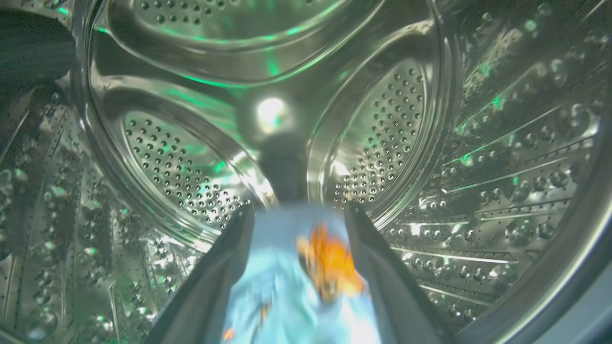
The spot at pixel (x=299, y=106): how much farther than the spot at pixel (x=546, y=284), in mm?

199 millimeters

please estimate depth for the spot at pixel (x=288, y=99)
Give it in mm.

290 millimeters

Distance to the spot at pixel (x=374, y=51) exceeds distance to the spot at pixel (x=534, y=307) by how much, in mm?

173 millimeters

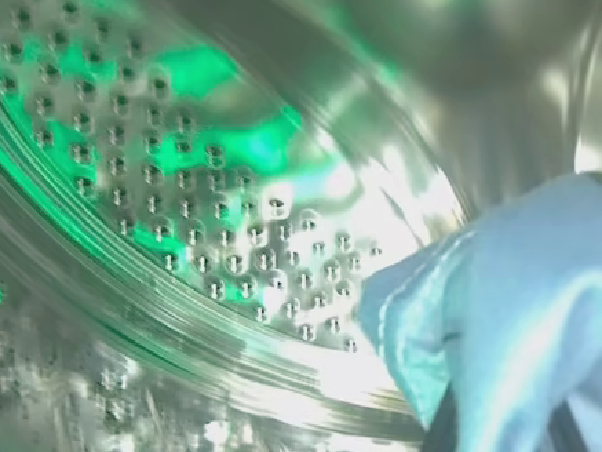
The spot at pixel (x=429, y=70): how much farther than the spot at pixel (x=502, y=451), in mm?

206 millimeters

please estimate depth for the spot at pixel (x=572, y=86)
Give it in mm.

266 millimeters

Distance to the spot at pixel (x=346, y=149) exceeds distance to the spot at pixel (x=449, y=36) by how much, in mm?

40 millimeters

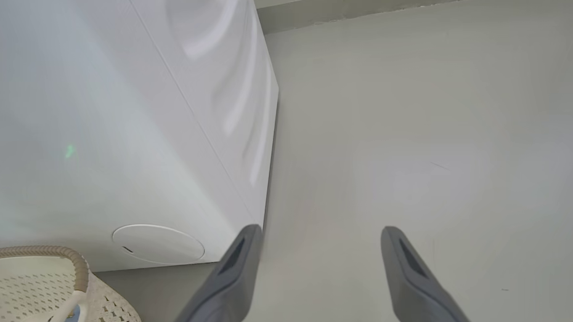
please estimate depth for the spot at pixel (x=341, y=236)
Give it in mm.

425 millimeters

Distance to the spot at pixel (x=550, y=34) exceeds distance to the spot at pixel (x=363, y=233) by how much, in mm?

250 millimeters

